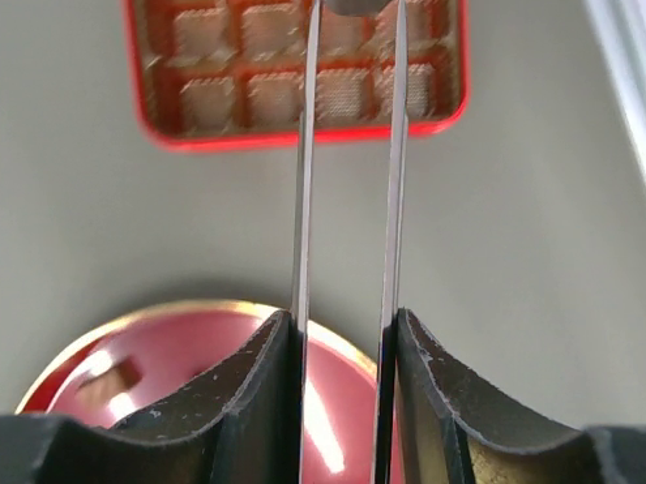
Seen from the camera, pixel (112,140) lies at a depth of 34.7 cm.
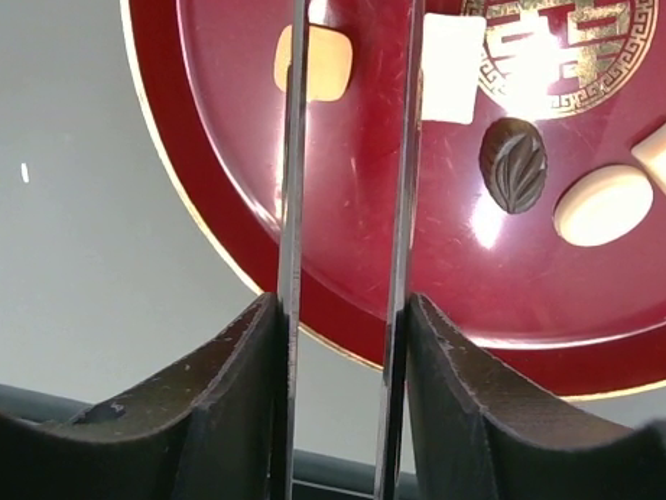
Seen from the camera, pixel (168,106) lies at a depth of 21.0 cm.
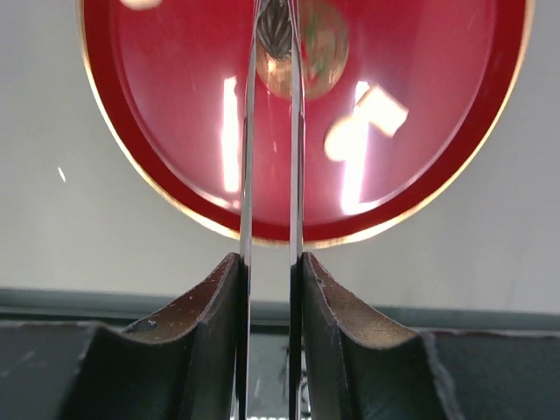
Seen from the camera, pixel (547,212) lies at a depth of 30.2 cm.
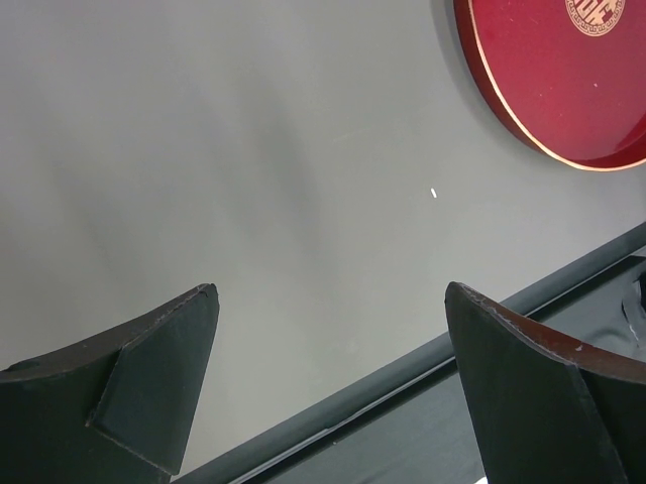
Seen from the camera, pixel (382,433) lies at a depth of 33.2 cm.
